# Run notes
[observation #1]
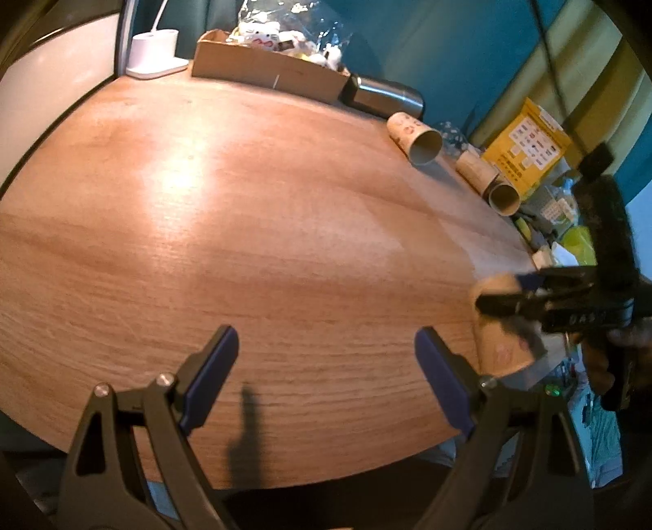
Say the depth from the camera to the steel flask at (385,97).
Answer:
0.372 m
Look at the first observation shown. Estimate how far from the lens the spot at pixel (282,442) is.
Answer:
0.108 m
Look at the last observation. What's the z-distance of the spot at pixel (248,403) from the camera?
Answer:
0.114 m
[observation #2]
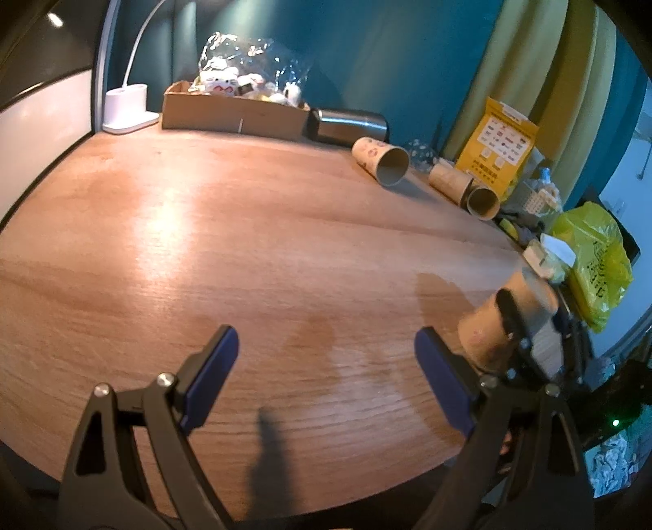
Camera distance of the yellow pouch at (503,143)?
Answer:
0.411 m
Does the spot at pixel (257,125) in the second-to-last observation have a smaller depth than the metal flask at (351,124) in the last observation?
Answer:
Yes
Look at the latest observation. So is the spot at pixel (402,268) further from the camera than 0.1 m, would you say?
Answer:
Yes
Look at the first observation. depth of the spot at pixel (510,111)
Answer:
0.386 m
